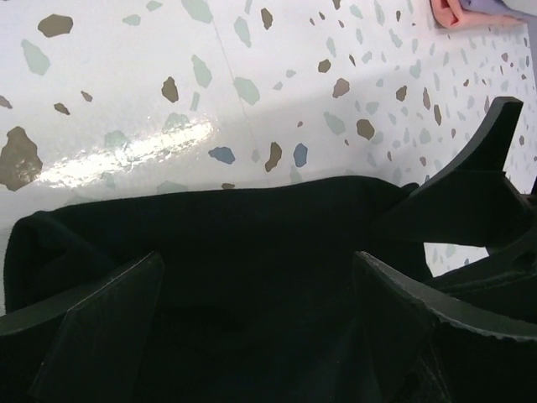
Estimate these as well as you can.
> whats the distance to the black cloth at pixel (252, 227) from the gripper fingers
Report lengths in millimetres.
roughly 34 millimeters
